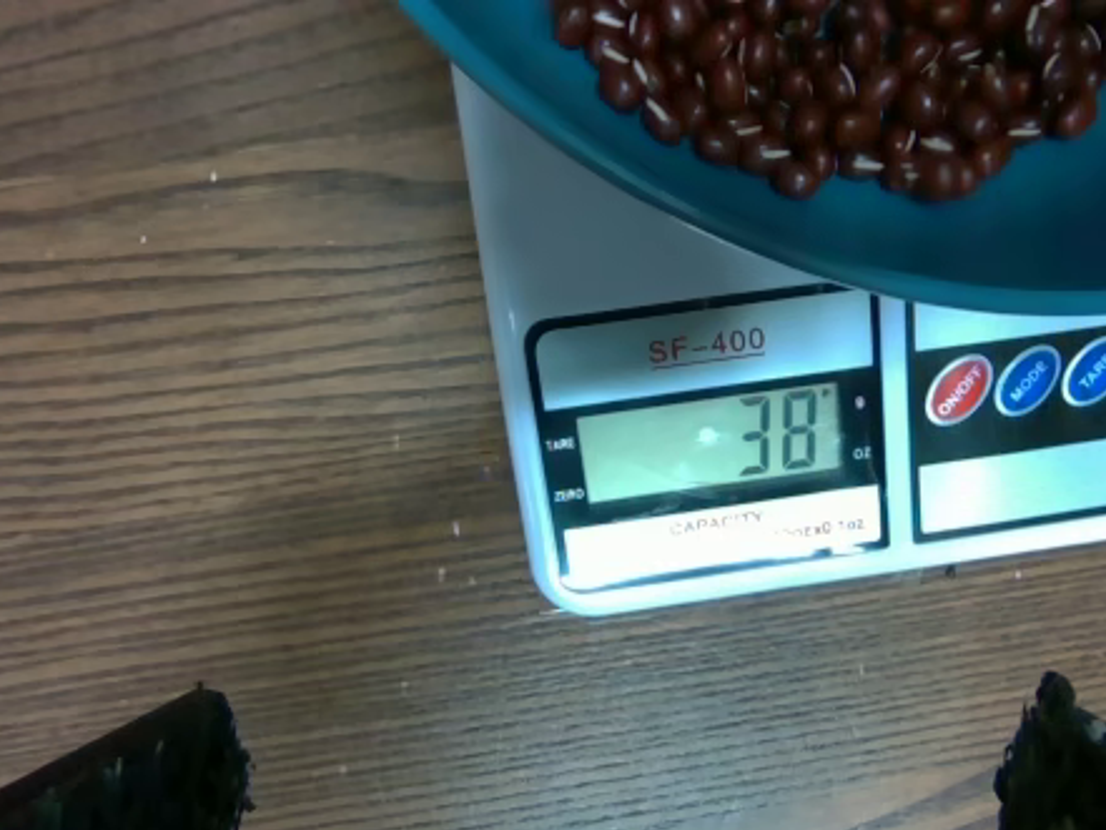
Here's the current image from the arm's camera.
I'd like to know the width of the display at x=753, y=437. 1.8 centimetres
